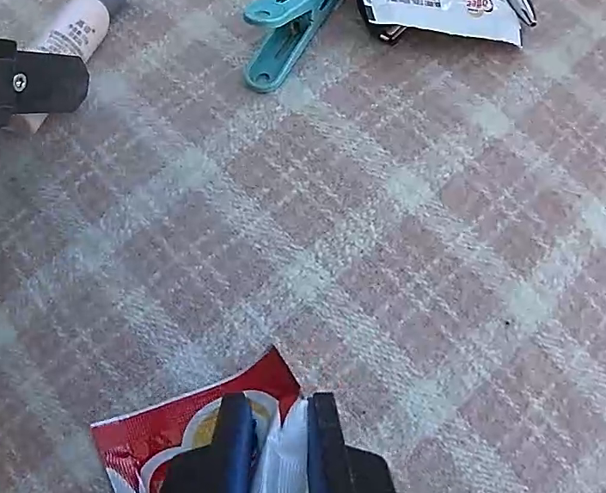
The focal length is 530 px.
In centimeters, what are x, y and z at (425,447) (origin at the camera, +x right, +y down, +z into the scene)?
(3.1, 5.1, 12.5)

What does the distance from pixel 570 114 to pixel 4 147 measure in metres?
0.193

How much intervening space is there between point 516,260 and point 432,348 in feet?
0.118

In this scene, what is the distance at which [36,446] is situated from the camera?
4.94 inches

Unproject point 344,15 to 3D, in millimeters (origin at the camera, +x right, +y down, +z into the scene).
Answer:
(15, -82, 175)

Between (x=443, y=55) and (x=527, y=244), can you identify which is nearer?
(x=527, y=244)

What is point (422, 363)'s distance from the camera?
13.3 cm

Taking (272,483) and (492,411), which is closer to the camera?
(272,483)

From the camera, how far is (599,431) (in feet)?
0.408

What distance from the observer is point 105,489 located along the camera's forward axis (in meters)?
0.122

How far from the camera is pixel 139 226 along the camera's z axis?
14.8 cm

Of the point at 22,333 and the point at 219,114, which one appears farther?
the point at 219,114

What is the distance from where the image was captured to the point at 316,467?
92mm

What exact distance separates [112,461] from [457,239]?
11.1cm

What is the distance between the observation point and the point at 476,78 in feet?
0.540

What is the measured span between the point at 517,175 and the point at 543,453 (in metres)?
0.082

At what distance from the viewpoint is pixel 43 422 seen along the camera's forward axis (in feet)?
0.420
